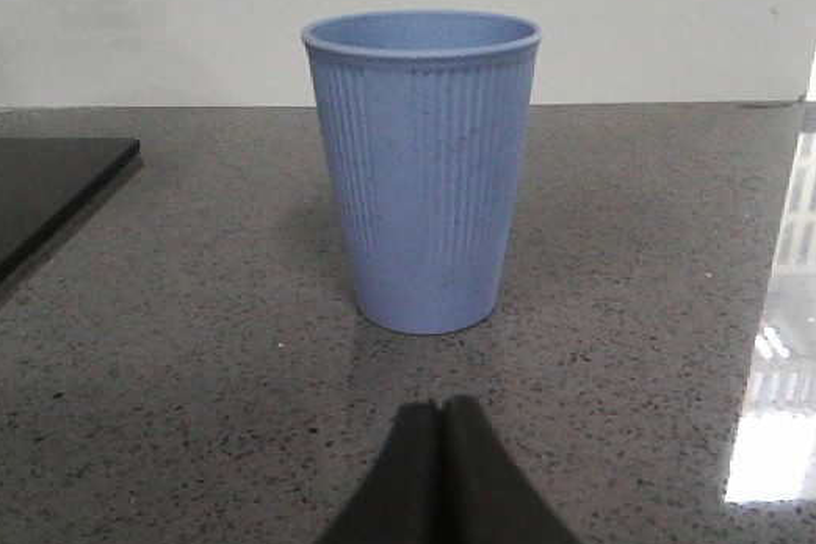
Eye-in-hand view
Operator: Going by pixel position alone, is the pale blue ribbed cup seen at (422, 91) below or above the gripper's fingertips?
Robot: Above
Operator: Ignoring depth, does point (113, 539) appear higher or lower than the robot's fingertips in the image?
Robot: Lower
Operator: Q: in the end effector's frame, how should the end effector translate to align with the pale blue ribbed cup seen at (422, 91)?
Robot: Left: 0.6 cm / up: 3.4 cm
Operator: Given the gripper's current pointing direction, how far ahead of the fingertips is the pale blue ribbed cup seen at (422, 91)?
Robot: Roughly 13.4 cm
